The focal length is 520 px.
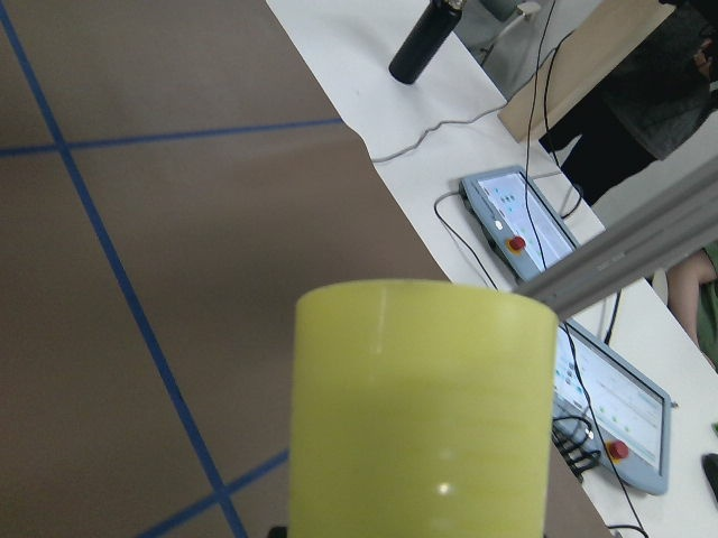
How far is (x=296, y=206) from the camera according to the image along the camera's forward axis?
66.7 centimetres

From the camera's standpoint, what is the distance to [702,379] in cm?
110.2

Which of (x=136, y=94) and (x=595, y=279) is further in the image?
(x=136, y=94)

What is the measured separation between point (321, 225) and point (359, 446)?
1.888ft

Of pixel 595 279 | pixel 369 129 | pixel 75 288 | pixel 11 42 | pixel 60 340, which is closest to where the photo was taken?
pixel 60 340

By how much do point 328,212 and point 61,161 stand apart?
310mm

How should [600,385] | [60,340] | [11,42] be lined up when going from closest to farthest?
[60,340], [11,42], [600,385]

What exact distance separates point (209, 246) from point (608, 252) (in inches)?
16.63

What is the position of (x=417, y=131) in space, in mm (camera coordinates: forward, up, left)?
(1076, 282, -119)

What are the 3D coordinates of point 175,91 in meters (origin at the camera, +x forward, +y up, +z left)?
(0.672, 0.228, 0.239)

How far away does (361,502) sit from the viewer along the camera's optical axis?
103 mm

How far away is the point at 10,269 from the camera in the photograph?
0.466 m

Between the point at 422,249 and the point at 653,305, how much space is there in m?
0.715

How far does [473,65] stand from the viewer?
135.7 centimetres

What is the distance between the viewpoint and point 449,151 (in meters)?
1.091

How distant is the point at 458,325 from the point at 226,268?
49.7cm

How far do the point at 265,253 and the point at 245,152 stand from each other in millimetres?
153

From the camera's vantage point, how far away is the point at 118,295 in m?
0.501

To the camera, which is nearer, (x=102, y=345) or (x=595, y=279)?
(x=102, y=345)

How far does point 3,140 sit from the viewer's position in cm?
52.7

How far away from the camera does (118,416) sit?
1.464 feet

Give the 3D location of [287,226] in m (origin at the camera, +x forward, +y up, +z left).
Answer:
(0.643, 0.050, 0.090)
